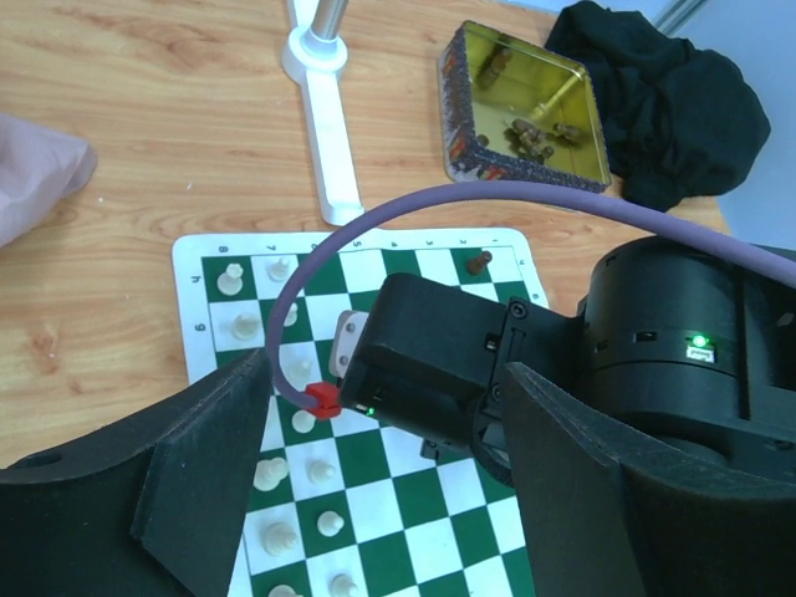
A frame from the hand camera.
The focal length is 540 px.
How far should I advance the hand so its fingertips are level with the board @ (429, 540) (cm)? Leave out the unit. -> 3.7
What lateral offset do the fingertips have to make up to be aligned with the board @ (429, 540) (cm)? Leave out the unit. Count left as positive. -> -3.2
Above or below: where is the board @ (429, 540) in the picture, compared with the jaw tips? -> below
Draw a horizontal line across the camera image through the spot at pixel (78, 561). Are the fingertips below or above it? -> above
